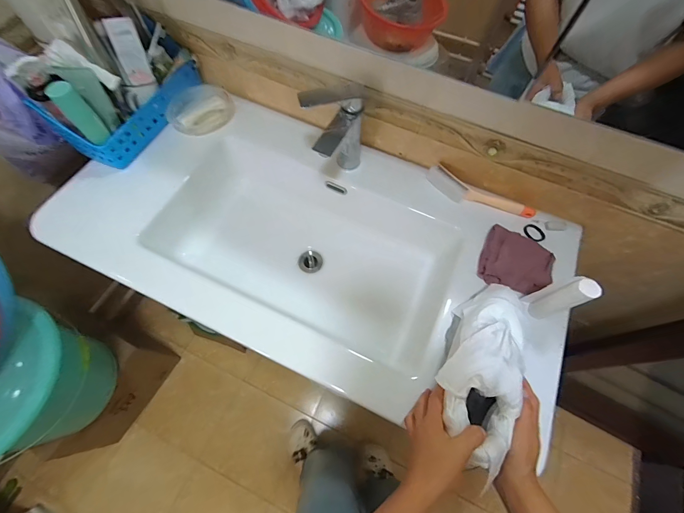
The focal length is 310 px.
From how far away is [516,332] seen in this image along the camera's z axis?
0.471 meters

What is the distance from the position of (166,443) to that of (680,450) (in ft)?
5.876

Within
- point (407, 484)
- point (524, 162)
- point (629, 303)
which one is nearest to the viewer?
point (407, 484)

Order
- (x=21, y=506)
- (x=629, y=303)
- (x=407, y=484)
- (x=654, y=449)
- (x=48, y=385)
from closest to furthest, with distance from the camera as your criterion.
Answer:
(x=407, y=484)
(x=48, y=385)
(x=629, y=303)
(x=21, y=506)
(x=654, y=449)

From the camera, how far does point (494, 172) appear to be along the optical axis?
2.080 feet

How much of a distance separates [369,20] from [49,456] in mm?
1872

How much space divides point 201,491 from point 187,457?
0.425 ft

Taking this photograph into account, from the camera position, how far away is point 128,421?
1115 millimetres

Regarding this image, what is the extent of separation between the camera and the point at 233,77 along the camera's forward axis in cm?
71.3

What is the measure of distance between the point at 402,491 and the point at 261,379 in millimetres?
1054

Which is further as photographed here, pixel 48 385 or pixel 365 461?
pixel 365 461

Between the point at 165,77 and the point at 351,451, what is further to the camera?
the point at 351,451

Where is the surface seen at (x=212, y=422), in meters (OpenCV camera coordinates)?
(-0.511, 0.654, 1.225)

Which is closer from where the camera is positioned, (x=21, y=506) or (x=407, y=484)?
(x=407, y=484)

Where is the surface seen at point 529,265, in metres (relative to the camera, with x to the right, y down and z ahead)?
(0.356, 0.018, 0.590)

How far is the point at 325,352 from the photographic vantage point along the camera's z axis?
1.852 ft

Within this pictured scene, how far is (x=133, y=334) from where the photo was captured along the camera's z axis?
1.235m

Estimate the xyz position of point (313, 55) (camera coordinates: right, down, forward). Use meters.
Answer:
(-0.053, -0.382, 0.590)

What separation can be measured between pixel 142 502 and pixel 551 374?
1.326 meters

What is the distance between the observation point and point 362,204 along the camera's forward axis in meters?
0.726

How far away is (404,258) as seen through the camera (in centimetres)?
70.9

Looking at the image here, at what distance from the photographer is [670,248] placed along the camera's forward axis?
0.603 metres

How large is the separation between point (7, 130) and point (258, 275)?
1.670 ft
